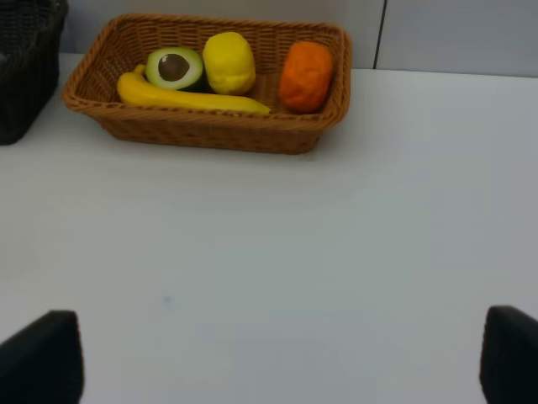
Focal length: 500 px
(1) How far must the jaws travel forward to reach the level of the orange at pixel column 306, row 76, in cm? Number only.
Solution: 44.7
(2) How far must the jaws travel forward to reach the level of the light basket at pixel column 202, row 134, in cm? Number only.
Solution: 42.7
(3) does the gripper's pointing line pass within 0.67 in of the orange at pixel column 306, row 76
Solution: Nope
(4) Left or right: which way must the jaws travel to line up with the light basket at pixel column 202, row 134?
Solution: left
